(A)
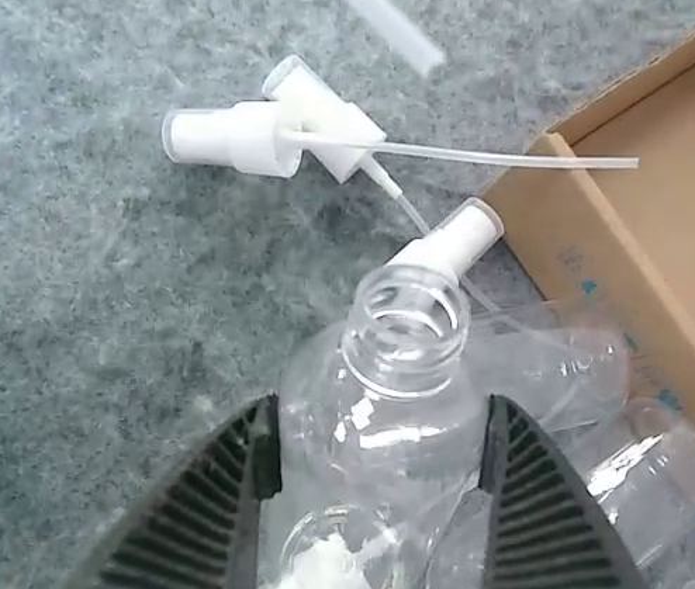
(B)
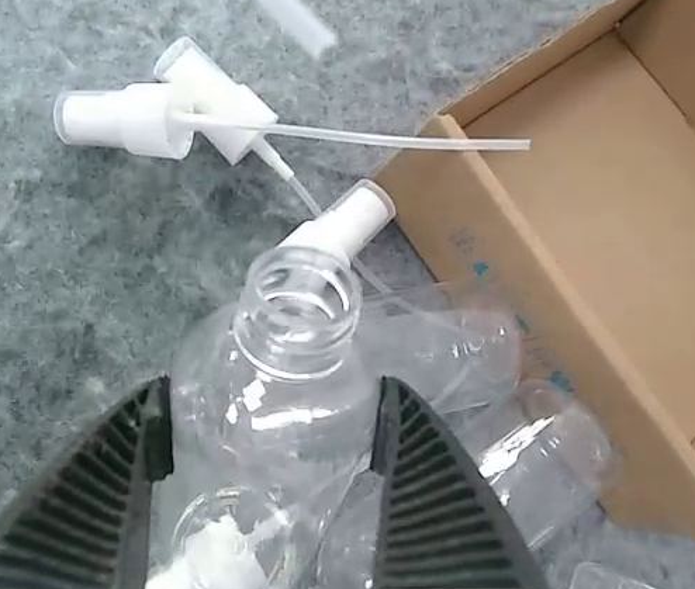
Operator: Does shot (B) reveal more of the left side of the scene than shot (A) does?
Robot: No.
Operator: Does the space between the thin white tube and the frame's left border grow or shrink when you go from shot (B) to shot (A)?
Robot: Grow.
